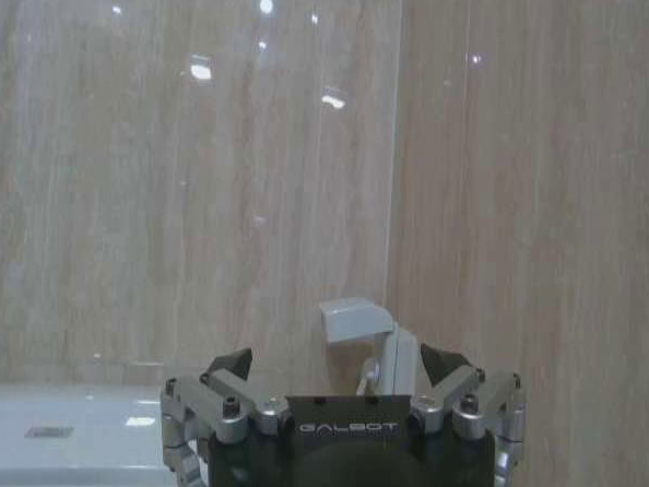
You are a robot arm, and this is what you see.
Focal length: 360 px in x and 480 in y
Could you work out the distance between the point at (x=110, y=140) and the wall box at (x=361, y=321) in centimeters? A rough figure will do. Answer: My estimate is 46 cm.
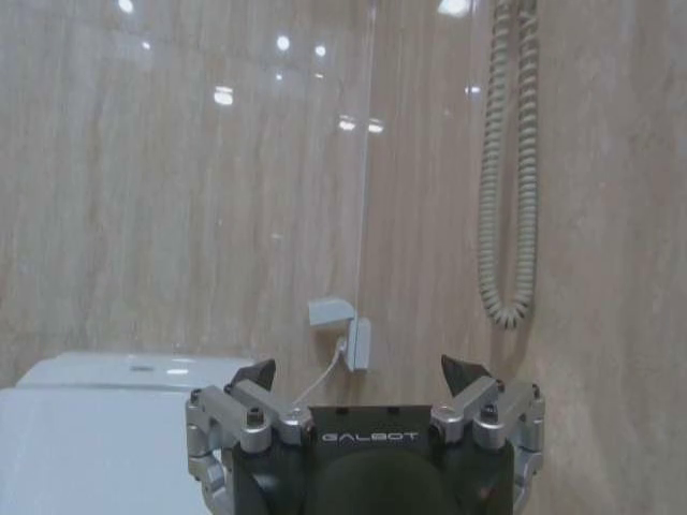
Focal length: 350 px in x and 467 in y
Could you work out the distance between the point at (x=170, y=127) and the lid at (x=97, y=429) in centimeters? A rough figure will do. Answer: My estimate is 56 cm.
